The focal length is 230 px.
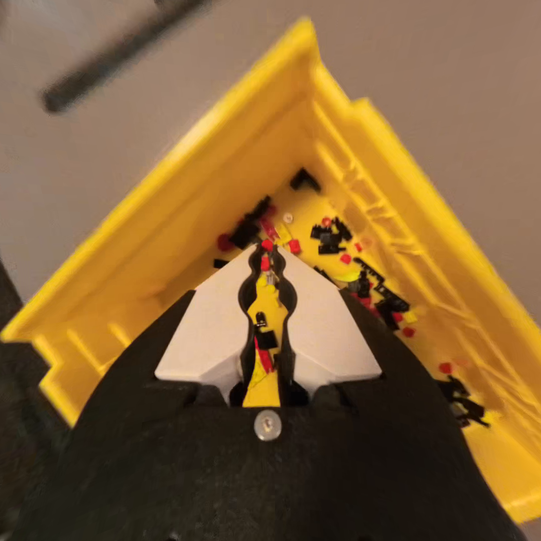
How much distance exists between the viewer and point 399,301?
178 mm

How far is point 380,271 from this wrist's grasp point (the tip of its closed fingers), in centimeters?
9.5

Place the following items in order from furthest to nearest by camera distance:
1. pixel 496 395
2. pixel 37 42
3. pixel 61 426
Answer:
pixel 61 426 → pixel 37 42 → pixel 496 395

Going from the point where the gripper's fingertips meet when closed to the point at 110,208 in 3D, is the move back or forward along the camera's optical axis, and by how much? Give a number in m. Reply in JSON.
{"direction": "forward", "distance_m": 0.065}

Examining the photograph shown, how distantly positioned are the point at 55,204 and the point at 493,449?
1.435 feet

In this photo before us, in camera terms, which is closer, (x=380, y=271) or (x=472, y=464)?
(x=472, y=464)

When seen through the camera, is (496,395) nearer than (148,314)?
Yes

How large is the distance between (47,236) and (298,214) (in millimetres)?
256

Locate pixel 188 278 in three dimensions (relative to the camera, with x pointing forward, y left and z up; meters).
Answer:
(0.212, 0.077, -0.007)

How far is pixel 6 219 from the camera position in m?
0.24

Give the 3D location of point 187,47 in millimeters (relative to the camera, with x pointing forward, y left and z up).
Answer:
(185, 68, 182)

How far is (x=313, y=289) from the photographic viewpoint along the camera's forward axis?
0.10 metres

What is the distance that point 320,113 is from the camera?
4.21 inches

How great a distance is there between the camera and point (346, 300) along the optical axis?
9.1cm

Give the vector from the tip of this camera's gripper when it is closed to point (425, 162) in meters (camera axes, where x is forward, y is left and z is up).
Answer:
(0.019, -0.116, 0.066)

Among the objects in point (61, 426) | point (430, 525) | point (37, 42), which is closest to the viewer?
point (430, 525)

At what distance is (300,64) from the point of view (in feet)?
0.29

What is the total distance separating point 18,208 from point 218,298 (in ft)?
0.94

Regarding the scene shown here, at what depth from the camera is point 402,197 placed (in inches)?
3.72

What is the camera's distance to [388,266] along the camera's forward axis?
16.0 cm

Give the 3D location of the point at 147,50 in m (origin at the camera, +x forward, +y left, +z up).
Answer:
(0.190, 0.103, 0.185)

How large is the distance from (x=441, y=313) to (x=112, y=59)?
0.32m

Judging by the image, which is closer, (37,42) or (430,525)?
(430,525)

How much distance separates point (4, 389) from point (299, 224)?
6.417 feet

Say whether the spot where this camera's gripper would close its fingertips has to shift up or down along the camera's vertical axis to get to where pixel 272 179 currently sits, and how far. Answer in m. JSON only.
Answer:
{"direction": "up", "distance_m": 0.052}

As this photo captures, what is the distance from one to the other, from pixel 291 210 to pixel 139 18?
0.20 meters

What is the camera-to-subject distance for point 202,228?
165 millimetres
